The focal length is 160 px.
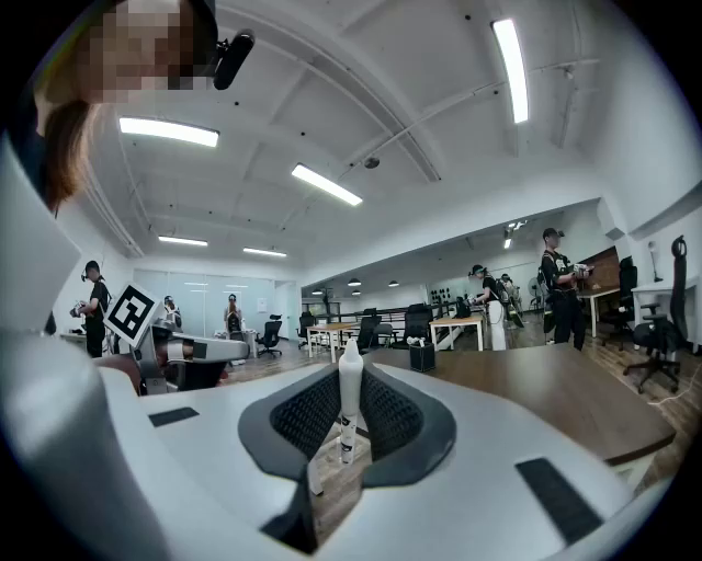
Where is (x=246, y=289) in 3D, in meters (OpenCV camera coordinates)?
(-3.305, 0.296, 4.700)

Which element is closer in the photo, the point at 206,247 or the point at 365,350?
the point at 365,350

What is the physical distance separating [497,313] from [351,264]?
10.778 ft

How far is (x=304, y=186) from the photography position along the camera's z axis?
311.8 cm

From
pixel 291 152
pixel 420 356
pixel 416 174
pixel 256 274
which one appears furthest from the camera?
pixel 256 274

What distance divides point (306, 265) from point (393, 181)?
4.106 meters

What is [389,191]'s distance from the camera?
334.6cm

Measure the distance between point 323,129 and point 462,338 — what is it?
205.78 inches

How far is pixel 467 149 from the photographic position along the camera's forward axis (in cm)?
199.9

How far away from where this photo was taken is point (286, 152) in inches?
88.74

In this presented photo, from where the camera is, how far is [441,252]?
4976 millimetres

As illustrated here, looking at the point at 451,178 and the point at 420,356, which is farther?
the point at 451,178

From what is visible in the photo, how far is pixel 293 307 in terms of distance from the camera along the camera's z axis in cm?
580.5

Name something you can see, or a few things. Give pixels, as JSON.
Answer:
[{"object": "white marker", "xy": [351, 396]}]

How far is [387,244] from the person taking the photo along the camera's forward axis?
3.521 metres

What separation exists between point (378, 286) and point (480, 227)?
3601 mm

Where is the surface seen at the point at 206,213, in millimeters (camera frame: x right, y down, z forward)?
(-3750, -1750, 3314)

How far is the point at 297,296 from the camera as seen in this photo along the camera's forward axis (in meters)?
5.801
